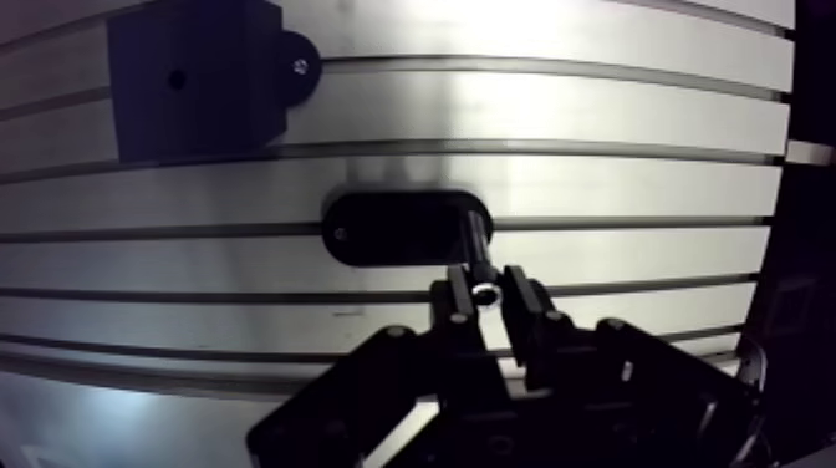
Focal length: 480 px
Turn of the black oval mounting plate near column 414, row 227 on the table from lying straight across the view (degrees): 0
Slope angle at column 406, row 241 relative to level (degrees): 10
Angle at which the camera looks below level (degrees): 68
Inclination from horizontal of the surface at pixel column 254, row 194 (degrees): 0
